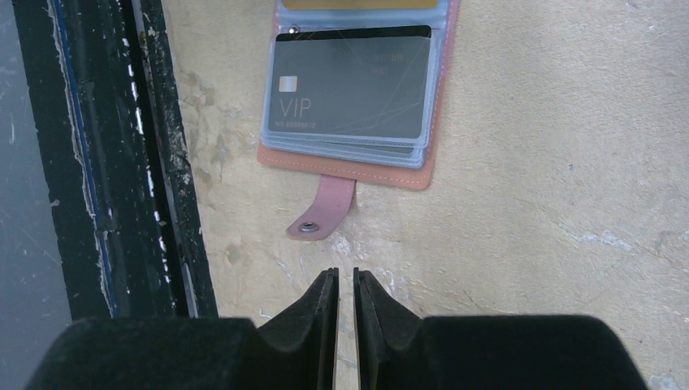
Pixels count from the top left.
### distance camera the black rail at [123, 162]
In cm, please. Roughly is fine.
26 centimeters

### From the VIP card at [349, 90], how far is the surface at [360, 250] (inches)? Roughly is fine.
3 inches

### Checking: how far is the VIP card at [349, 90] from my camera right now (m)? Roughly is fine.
0.18 meters

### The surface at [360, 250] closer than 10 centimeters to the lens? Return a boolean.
False

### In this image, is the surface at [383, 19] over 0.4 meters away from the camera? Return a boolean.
False

